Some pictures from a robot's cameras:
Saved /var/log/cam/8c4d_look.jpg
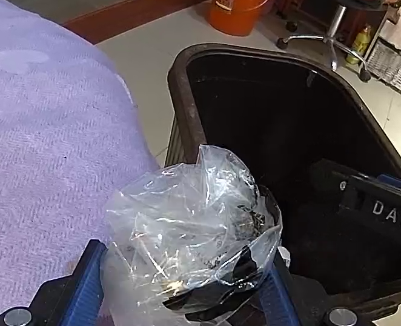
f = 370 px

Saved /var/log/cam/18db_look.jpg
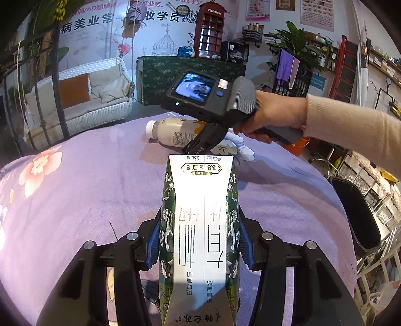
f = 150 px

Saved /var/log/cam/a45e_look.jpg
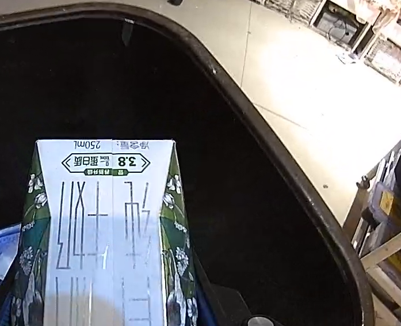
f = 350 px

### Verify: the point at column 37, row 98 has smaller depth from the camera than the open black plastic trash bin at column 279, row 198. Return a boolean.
false

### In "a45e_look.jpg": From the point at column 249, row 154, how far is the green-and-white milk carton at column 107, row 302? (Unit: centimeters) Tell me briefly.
Just about 16.4 cm.

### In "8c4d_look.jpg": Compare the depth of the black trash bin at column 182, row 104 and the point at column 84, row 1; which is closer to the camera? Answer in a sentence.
The nearer one is the black trash bin at column 182, row 104.

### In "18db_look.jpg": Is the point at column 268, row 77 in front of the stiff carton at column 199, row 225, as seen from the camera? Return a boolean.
false

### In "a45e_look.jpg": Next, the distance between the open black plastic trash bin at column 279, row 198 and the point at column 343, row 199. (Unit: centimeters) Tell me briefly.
Around 99.2 cm.

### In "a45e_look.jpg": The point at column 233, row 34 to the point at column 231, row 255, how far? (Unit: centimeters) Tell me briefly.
About 131.6 cm apart.

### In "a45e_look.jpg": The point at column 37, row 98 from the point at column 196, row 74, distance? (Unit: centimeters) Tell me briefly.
About 12.6 cm apart.

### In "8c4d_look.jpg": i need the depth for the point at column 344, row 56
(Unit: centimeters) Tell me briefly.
186.9 cm, roughly.

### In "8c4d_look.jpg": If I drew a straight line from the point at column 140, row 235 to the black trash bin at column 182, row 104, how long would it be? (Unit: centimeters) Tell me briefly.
Roughly 21.0 cm in a straight line.

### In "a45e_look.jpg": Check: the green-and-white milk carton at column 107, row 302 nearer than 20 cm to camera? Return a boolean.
true

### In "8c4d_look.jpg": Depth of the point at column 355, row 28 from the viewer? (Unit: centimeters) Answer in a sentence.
Its depth is about 177.1 cm.

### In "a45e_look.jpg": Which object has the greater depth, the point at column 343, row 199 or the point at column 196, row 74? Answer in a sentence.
The point at column 343, row 199 is deeper.

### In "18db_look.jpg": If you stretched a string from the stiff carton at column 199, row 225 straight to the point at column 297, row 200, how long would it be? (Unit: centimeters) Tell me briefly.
About 23.4 cm, straight-line.

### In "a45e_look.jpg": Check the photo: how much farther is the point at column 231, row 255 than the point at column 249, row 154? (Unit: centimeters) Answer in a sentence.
My estimate is 4.1 cm.

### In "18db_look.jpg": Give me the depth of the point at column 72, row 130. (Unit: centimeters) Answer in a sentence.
The camera is 92.8 cm from the point at column 72, row 130.

